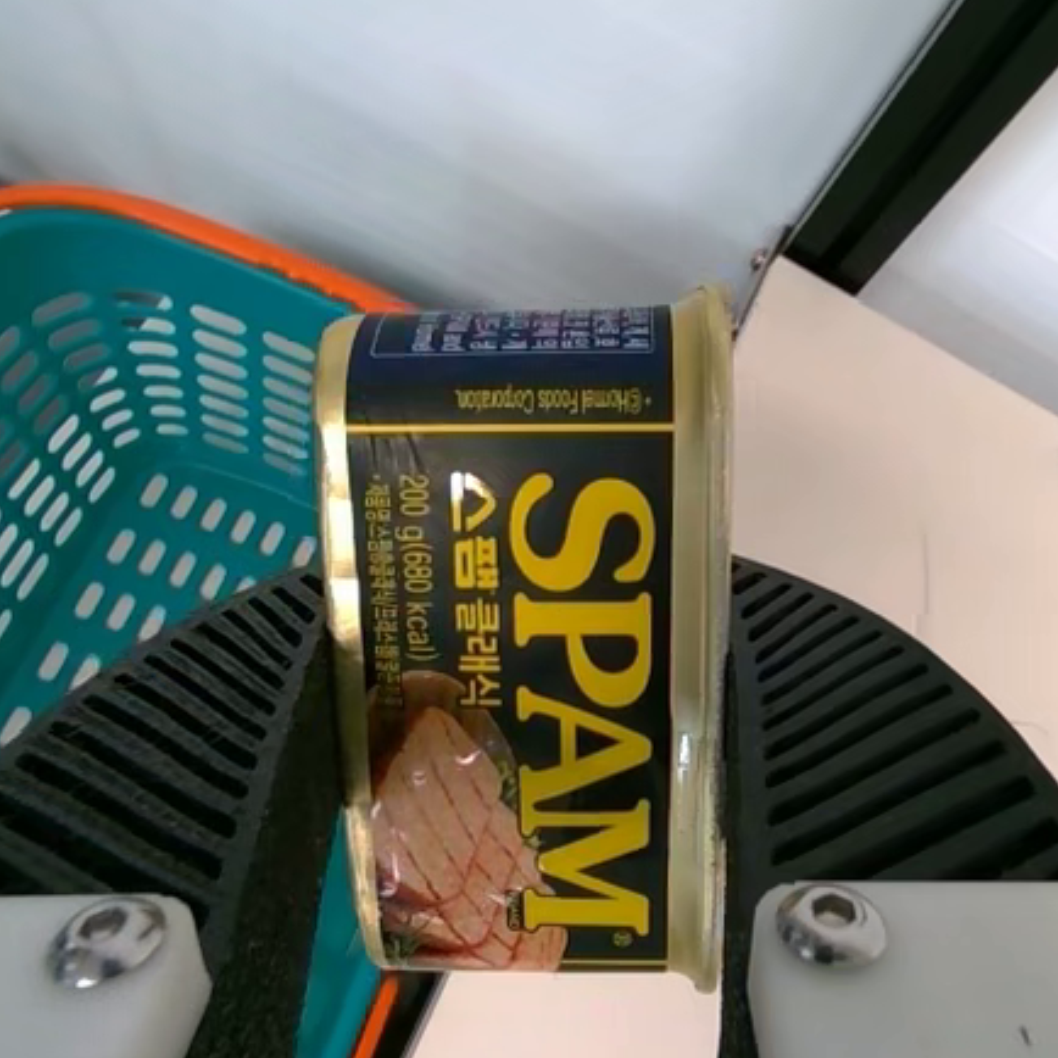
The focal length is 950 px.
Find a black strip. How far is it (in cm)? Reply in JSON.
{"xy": [1003, 40], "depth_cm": 32.2}
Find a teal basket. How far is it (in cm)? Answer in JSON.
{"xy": [67, 440], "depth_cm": 47.9}
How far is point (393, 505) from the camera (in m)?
0.11
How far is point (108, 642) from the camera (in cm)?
51.9
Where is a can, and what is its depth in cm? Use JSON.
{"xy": [527, 464], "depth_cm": 10.8}
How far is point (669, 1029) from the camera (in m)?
0.31
